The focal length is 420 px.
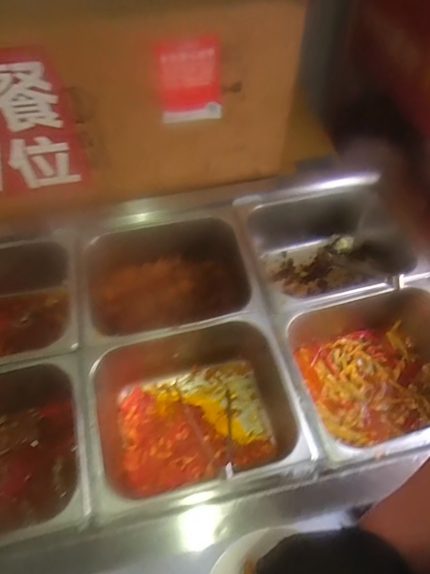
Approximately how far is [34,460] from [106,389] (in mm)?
174

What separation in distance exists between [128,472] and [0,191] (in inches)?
23.83

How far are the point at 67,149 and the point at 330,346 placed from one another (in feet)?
2.166

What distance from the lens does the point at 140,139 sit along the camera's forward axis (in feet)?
2.722

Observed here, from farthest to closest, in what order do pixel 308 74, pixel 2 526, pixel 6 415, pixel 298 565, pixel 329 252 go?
pixel 308 74 > pixel 329 252 > pixel 6 415 > pixel 2 526 > pixel 298 565

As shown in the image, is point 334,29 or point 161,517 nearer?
point 161,517

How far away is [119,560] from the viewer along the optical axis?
58.3cm

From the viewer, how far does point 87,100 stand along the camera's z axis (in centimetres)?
74.1

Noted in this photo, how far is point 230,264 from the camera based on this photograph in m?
0.943

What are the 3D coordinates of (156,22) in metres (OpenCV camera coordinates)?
(-0.087, -0.395, 0.631)

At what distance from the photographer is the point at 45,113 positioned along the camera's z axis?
73.8 centimetres

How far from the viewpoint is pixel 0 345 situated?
2.948 feet

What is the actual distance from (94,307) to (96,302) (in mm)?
13

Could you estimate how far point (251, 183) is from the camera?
1.007 meters

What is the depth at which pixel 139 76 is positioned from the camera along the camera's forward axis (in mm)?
713

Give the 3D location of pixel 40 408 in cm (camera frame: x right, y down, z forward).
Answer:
(-33.2, 23.1, 80.0)

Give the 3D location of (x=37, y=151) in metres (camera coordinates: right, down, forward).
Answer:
(-0.335, -0.256, 0.796)

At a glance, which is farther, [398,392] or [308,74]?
[308,74]

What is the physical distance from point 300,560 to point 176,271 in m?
0.686

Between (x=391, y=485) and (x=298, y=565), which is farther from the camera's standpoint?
(x=391, y=485)

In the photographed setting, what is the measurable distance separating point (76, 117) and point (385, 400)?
2.583 feet

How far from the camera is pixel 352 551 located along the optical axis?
1.116 ft

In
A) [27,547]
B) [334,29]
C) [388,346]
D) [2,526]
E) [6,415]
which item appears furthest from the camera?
[334,29]
